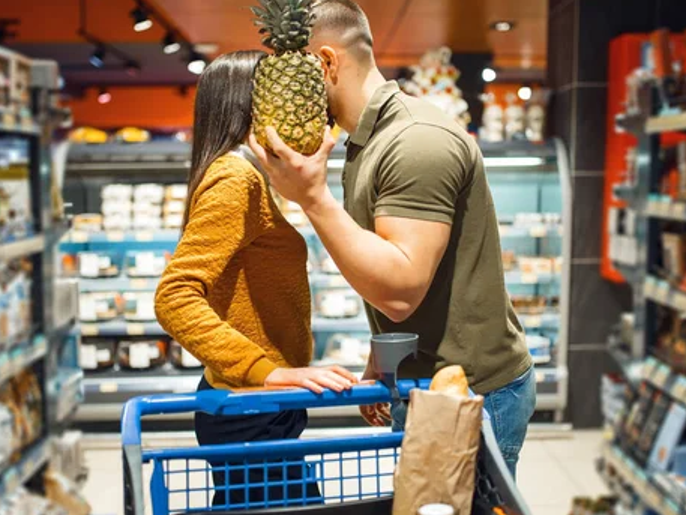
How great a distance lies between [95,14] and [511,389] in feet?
27.8

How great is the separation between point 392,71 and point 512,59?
1.76m

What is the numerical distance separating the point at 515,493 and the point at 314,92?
679mm

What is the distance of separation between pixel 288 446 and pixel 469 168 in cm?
58

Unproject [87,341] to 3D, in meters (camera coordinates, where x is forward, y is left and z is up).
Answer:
(5.02, 1.52, -0.50)

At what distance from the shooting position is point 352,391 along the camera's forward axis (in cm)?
130

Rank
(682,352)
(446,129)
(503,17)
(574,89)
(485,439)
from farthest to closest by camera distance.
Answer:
(503,17), (574,89), (682,352), (446,129), (485,439)

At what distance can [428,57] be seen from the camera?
512 centimetres

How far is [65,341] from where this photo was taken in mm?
3403

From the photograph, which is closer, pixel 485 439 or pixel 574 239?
pixel 485 439

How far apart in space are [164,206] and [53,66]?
202cm

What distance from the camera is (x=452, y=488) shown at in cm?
110

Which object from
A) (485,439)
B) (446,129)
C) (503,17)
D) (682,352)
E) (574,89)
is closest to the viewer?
(485,439)

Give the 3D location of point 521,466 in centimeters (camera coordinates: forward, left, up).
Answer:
(418, -88, -103)

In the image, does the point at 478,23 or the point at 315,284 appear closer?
the point at 315,284

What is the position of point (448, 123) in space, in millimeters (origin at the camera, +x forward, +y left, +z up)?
(1489, -184, 235)

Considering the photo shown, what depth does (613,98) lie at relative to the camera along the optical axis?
4.81m

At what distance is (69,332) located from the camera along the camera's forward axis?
3400mm

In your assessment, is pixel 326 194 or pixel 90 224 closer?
pixel 326 194

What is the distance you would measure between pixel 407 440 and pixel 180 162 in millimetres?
3967

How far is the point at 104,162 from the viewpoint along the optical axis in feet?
15.9

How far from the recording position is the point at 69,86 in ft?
46.9

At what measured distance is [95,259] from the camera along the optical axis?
4.97m
